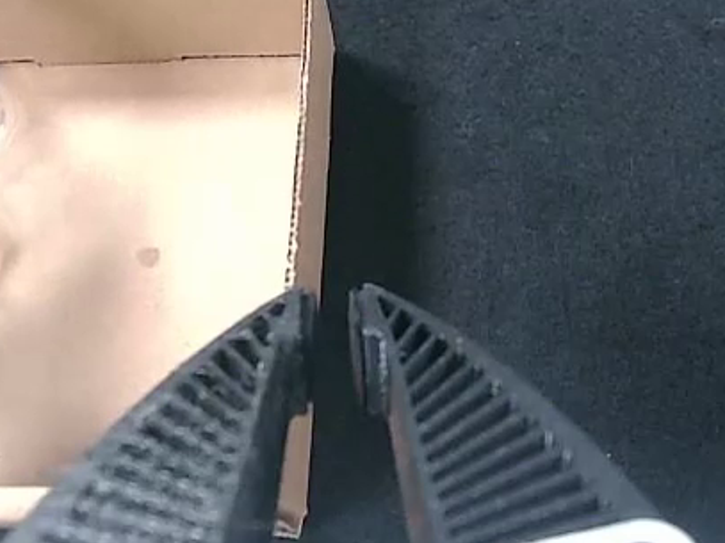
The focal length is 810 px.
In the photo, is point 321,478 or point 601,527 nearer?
point 601,527

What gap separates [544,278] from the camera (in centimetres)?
22.2

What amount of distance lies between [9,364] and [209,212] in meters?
0.068

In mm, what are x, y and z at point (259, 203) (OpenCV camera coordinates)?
(-30, -20, 238)

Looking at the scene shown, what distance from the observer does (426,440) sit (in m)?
0.106

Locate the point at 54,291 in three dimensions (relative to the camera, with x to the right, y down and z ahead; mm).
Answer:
(-89, 5, 238)

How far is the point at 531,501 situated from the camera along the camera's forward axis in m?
0.095

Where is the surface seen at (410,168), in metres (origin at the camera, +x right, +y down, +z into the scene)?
(0.014, -0.031, 0.240)

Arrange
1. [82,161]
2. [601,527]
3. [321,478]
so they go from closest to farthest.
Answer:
1. [601,527]
2. [321,478]
3. [82,161]

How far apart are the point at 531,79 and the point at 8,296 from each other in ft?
0.552

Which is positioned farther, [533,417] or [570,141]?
[570,141]

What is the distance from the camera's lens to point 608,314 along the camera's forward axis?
0.216 m

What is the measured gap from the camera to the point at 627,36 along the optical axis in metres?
0.245

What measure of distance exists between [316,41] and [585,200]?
0.088 m

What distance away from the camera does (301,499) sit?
0.202 metres

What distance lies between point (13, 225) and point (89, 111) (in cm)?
4.3

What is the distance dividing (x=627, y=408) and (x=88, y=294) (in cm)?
15.1

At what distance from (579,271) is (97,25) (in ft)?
0.532

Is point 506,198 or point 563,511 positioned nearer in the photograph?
point 563,511

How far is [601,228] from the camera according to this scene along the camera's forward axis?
0.737ft

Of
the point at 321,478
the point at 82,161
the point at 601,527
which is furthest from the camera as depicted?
the point at 82,161

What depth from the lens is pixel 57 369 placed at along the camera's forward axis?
0.230 metres

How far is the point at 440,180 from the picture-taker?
237mm
